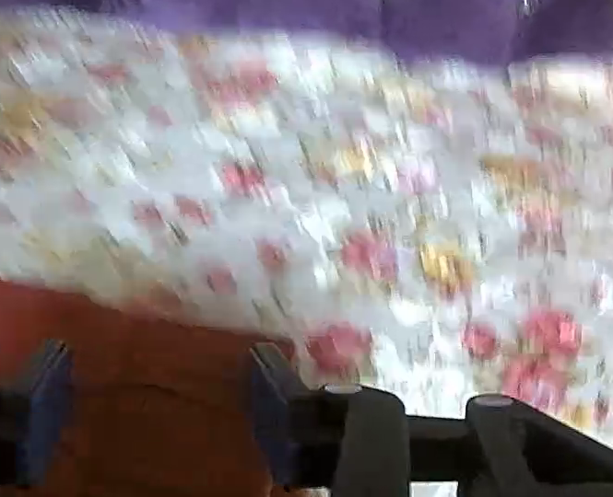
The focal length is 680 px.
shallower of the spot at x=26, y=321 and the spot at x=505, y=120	spot at x=26, y=321
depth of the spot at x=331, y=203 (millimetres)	307
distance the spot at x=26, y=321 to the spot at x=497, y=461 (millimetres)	183
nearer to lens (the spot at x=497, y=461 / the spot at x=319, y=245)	spot at x=497, y=461
